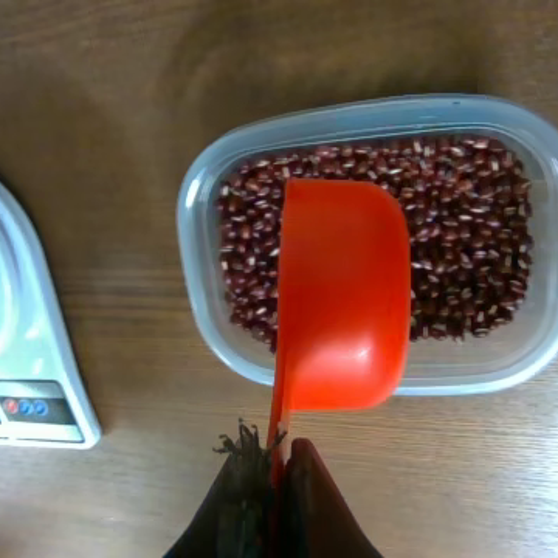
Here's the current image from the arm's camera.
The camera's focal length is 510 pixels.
The gripper is lined up with the orange scoop at (x=343, y=304) once it moves 1.2 centimeters to the right and 2.6 centimeters up.
To be level with the container at (x=484, y=365), the gripper must still advance 10.4 centimeters.
Depth-wise, along the approach, the orange scoop at (x=343, y=304) lies in front of the fingers by 1.5 centimeters.
From the hand's current position, the container at (x=484, y=365) is to the right.
